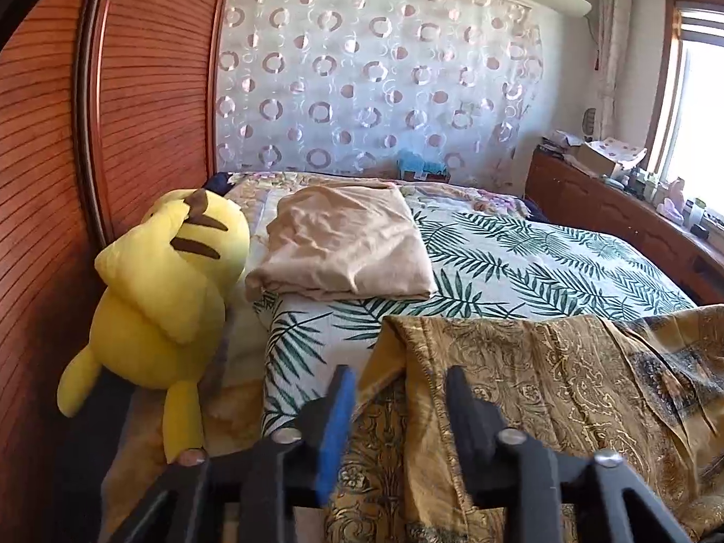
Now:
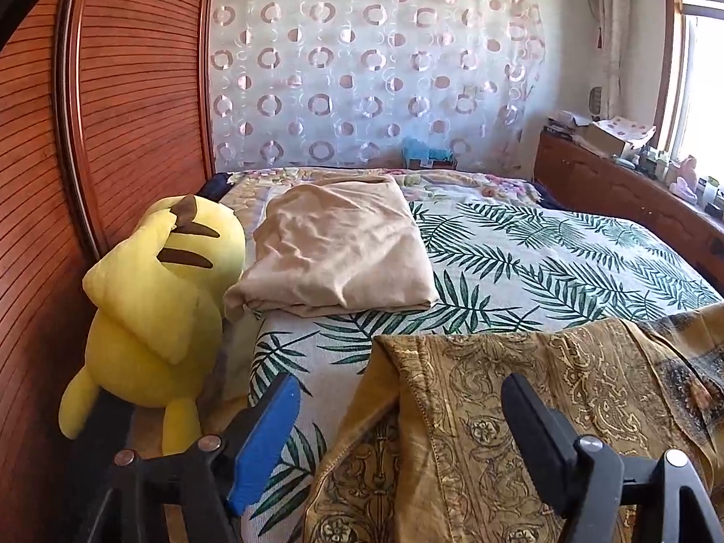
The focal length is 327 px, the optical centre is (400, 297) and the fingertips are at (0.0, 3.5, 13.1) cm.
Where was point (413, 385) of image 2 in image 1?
[418, 354]
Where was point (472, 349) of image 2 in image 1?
[468, 329]
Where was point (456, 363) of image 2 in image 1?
[454, 340]
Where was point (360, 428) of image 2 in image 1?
[373, 388]
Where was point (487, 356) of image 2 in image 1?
[480, 336]
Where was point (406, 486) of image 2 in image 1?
[413, 437]
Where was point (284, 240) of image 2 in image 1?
[299, 233]
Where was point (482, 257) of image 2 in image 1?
[475, 260]
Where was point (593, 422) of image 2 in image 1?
[573, 397]
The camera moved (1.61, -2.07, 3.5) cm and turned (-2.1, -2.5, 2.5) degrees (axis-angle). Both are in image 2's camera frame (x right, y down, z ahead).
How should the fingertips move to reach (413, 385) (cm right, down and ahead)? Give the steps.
Match in image 1: (418, 354)
Lens distortion: small
Corrected for the turn = (418, 354) rotated by (2.1, 2.5, -2.5) degrees = (434, 341)
Parallax in y = 341 - 385 = -44 px
Pixels from centre = 341 - 297 = 44 px
Depth = (focal length * move down - pixels from centre * move ahead) / parallax = (327 * (-2.07) - 44 * 3.5) / (-44) = (-676.89 - 154) / (-44) = -830.89 / (-44) = 18.9 cm
Right of the camera = (x - centre x) * depth / focal length = (413 - 400) * 18.9 / 327 = 0.8 cm
Down from the camera = (y - centre y) * depth / focal length = (385 - 297) * 18.9 / 327 = 5.1 cm
Offset = (right, down, depth) - fingertips = (0.8, 5.1, 18.9) - (0.0, 3.5, 13.1) = (0.8, 1.6, 5.8) cm
Would closing now pinch that exact spot? no
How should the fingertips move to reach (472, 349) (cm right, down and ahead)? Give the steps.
Match in image 1: (468, 329)
Lens distortion: small
Corrected for the turn = (468, 329) rotated by (2.1, 2.5, -2.5) degrees = (484, 314)
Parallax in y = 314 - 349 = -35 px
Pixels from centre = 314 - 297 = 17 px
Depth = (focal length * move down - pixels from centre * move ahead) / parallax = (327 * (-2.07) - 17 * 3.5) / (-35) = (-676.89 - 59.5) / (-35) = -736.39 / (-35) = 21.0 cm
Right of the camera = (x - centre x) * depth / focal length = (472 - 400) * 21.0 / 327 = 4.6 cm
Down from the camera = (y - centre y) * depth / focal length = (349 - 297) * 21.0 / 327 = 3.3 cm
Offset = (right, down, depth) - fingertips = (4.6, 3.3, 21.0) - (0.0, 3.5, 13.1) = (4.6, -0.2, 7.9) cm
Would closing now pinch that exact spot? no
